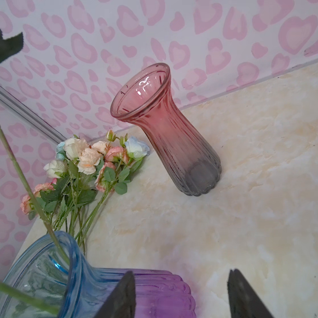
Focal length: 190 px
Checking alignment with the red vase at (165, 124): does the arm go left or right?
Left
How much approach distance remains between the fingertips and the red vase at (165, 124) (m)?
0.21 m
